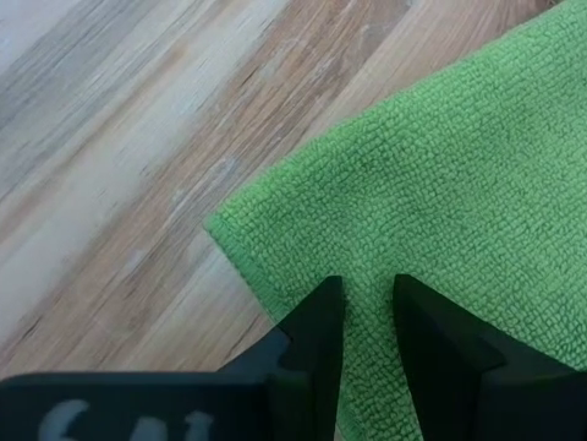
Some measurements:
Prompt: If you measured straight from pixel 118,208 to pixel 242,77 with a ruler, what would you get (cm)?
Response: It comes to 5.5 cm.

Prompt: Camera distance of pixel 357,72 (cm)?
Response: About 12.6 cm.

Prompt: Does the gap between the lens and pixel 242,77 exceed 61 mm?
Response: yep

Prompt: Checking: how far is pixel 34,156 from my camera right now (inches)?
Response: Around 4.9 in.

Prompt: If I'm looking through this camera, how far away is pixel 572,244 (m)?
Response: I'd estimate 0.106 m.

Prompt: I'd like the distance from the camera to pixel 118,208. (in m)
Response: Roughly 0.119 m.

